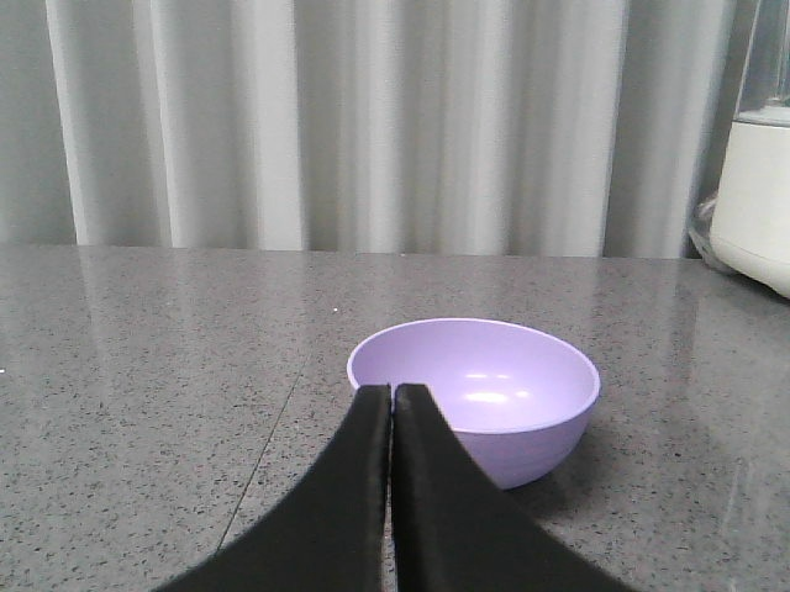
sideways offset the bowl vs gripper
Report lengths in cm. -> 7.5 centimeters right.
How much farther forward along the tool axis is the bowl than the fingertips in cm? -> 22.1 centimeters.
